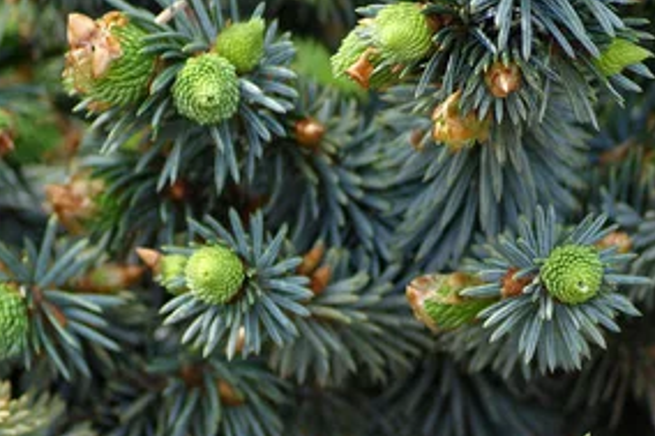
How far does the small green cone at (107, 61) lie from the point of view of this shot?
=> 393 millimetres
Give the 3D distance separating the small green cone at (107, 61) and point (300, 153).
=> 49 millimetres
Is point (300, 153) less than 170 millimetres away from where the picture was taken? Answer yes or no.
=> no
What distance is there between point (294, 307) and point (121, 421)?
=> 59 millimetres
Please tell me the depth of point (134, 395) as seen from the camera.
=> 452 millimetres
